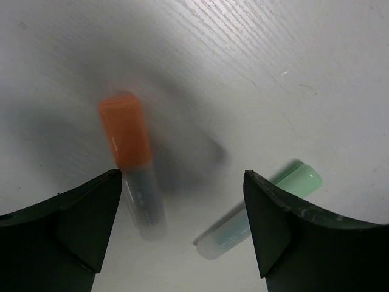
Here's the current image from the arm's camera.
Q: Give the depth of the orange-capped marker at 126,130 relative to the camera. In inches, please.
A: Its depth is about 5.5 in.
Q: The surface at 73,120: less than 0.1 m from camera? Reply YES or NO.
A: NO
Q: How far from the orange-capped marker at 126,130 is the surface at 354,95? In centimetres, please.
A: Approximately 15.5 cm.
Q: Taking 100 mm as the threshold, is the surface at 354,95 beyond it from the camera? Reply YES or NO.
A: YES
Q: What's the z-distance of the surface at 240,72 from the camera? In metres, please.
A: Close to 0.144 m.
